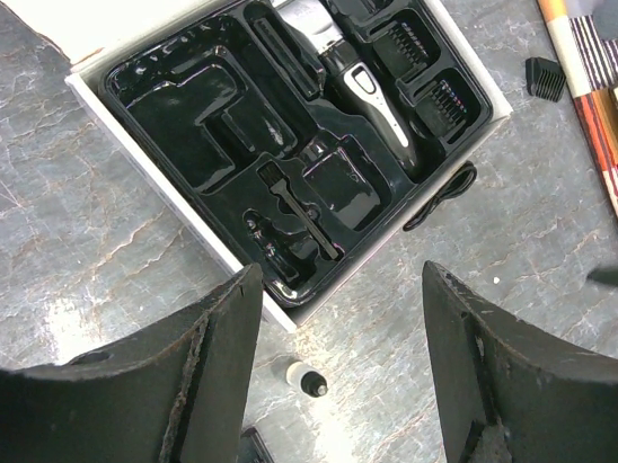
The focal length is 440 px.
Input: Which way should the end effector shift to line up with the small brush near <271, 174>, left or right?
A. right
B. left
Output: B. left
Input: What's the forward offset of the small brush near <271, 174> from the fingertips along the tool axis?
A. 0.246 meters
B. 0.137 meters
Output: B. 0.137 meters
